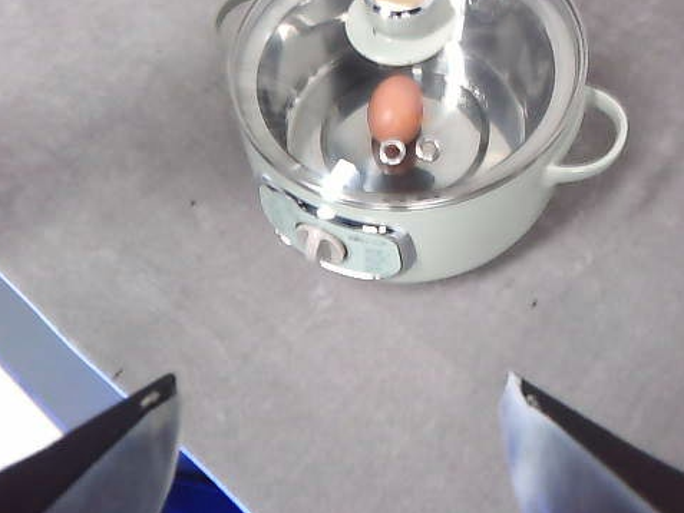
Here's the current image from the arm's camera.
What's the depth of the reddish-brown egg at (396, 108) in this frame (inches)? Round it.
18in
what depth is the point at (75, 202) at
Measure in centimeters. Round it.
58cm
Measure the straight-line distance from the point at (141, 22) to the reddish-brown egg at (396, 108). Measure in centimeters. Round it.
35cm
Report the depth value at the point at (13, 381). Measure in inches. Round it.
20in
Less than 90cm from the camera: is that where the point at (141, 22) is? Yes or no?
Yes
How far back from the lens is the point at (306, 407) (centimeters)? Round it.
48cm
